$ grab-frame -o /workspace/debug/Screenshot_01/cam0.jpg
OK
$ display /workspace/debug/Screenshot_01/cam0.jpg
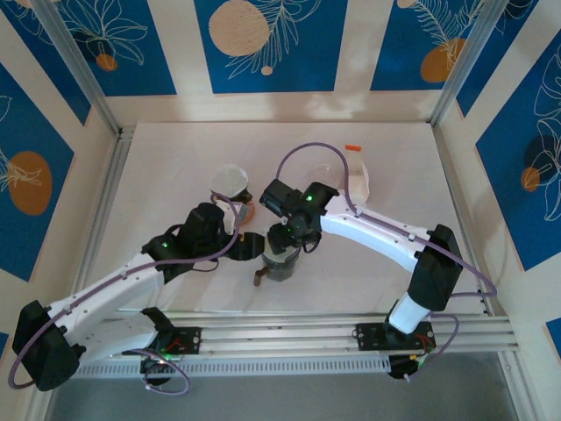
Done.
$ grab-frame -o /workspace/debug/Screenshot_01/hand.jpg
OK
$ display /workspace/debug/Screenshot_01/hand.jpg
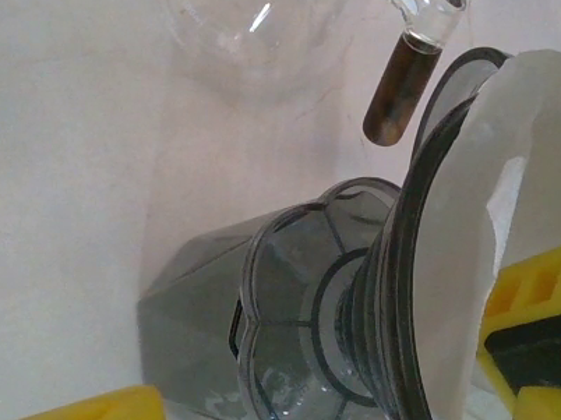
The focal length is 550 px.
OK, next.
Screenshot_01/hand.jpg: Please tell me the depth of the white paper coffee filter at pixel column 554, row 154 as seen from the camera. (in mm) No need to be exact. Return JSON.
{"answer_mm": 117}
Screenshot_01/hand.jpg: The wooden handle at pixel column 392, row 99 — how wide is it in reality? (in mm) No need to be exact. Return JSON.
{"answer_mm": 21}
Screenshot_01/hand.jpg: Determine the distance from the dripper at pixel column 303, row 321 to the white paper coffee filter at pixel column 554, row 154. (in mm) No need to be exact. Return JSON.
{"answer_mm": 85}
